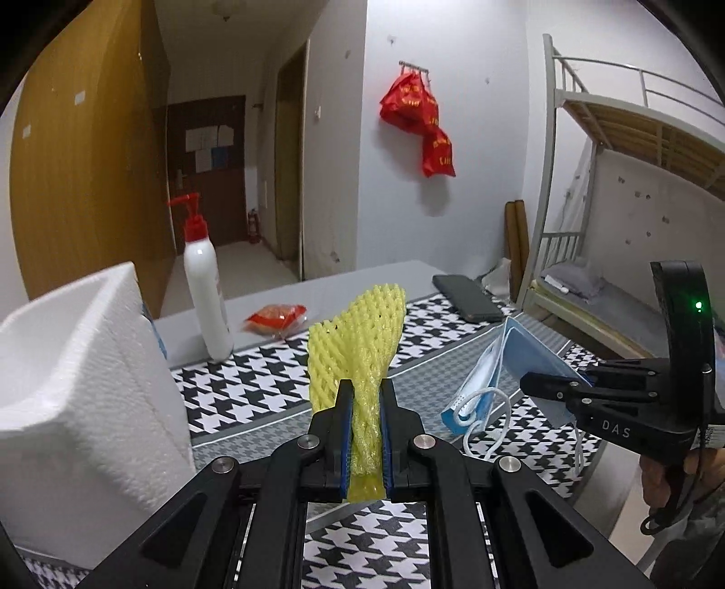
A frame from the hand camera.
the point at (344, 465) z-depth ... 0.072 m
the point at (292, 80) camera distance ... 1.823 m
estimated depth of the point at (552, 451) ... 0.206 m
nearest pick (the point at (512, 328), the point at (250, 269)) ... the point at (512, 328)
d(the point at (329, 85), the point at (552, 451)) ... 1.837 m
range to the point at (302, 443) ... 0.077 m
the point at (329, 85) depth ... 1.216 m
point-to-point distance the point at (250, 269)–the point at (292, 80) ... 1.931 m
